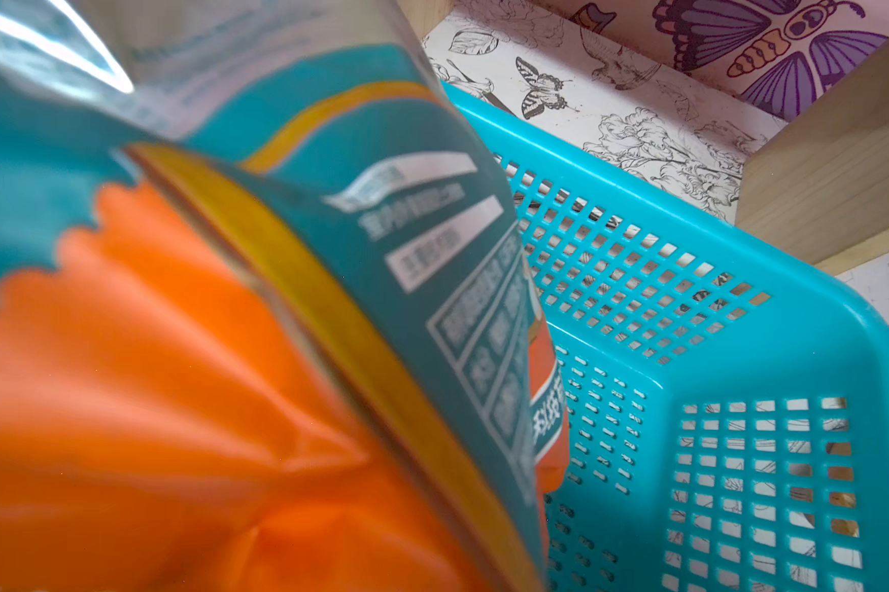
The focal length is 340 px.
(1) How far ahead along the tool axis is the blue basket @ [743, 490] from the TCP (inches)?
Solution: 2.2 inches
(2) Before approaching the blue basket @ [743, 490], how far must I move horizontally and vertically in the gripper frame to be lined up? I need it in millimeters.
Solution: right 162 millimeters, down 77 millimeters
